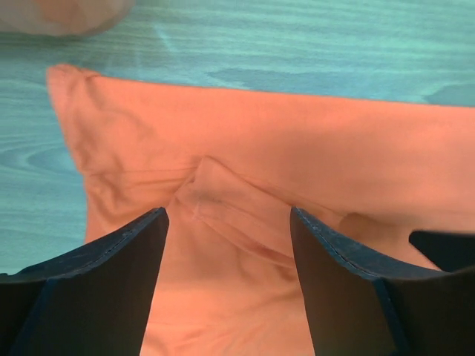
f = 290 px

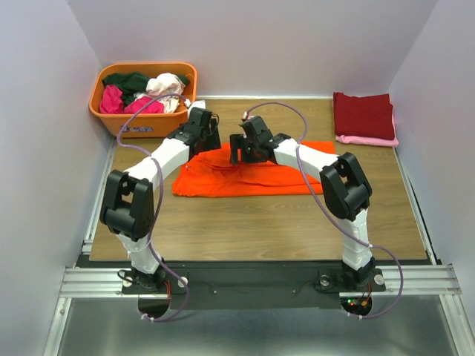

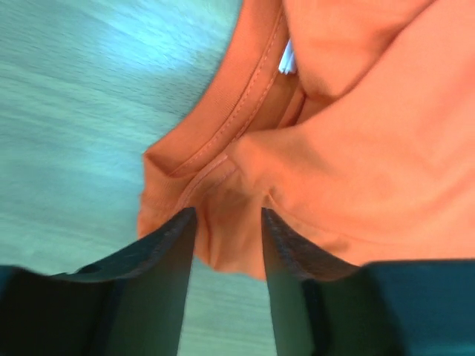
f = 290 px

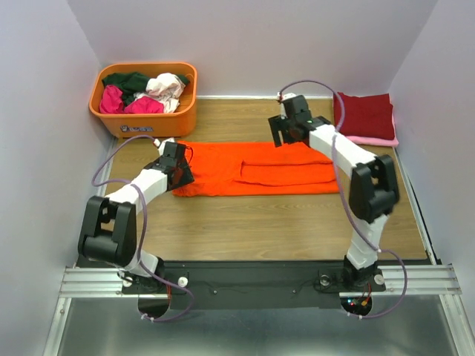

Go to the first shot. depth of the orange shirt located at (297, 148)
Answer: Approximately 24.8 centimetres
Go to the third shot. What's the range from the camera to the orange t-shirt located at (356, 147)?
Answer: Approximately 14.3 centimetres
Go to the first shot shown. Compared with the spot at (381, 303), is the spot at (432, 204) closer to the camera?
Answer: No
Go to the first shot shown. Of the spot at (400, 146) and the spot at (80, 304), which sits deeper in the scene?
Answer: The spot at (400, 146)
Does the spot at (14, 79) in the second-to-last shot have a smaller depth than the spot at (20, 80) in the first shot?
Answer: Yes
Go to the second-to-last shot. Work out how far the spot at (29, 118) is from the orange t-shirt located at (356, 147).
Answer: Approximately 16.5 centimetres
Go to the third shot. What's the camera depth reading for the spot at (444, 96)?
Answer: Approximately 14.5 centimetres
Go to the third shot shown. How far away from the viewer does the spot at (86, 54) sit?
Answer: Approximately 13.9 centimetres
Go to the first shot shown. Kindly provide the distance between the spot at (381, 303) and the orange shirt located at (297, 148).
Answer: Approximately 19.9 centimetres
